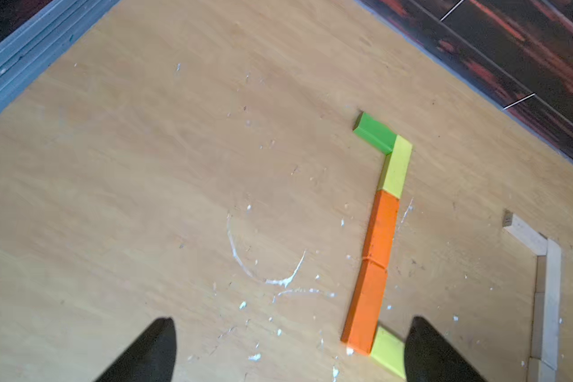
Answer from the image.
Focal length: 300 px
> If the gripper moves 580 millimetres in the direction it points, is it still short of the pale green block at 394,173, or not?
no
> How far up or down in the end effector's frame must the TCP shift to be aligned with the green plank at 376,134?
7 centimetres down
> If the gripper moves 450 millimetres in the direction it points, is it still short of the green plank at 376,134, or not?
no
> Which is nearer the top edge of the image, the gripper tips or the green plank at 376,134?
the green plank at 376,134
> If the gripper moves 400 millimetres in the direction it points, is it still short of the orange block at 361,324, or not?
no
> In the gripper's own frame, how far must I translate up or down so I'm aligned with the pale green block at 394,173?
11 centimetres down
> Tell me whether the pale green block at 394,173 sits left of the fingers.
no
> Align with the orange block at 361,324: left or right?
right
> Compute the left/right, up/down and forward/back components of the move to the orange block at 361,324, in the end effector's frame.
8 centimetres right, then 21 centimetres down, then 16 centimetres forward
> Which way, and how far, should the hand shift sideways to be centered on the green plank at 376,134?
13 centimetres right
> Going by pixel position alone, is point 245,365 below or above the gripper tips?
below
